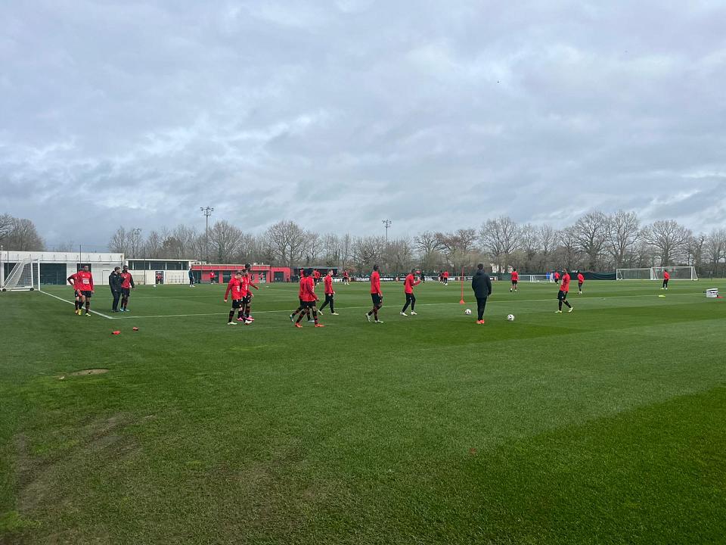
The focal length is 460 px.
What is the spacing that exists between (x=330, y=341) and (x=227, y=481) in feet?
25.5

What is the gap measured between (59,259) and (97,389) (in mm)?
74418

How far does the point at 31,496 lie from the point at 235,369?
463 centimetres

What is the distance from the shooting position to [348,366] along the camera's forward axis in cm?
847

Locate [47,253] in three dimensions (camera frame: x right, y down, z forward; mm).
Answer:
(-48070, -2936, 69938)

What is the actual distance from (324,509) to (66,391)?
5.26 meters

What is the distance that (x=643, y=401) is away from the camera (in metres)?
6.11

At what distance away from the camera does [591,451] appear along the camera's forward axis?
14.6ft

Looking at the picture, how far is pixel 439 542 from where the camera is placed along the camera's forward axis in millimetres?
3016

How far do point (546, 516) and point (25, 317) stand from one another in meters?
20.3

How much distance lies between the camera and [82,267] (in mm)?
67938

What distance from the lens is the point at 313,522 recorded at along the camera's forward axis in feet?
10.7

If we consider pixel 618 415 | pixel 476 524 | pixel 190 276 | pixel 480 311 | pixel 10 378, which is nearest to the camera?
pixel 476 524

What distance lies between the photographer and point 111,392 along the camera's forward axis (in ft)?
22.0

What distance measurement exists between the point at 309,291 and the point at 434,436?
10247 millimetres

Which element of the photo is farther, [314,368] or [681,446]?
[314,368]

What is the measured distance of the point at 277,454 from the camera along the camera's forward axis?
441cm

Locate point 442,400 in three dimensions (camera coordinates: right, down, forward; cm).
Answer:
(107, 173, 621)

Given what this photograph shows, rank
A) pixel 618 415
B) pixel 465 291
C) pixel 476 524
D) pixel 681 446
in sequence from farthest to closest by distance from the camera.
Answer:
1. pixel 465 291
2. pixel 618 415
3. pixel 681 446
4. pixel 476 524

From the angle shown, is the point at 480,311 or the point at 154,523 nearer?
the point at 154,523

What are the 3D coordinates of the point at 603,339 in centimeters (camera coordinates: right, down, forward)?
(622, 173, 1187)

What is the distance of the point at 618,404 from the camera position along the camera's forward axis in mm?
6004
